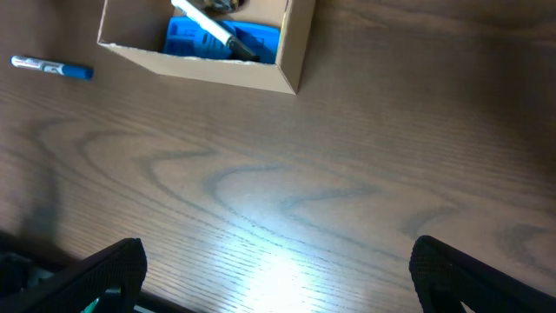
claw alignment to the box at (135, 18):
Left 16.0 centimeters, up 8.1 centimeters.
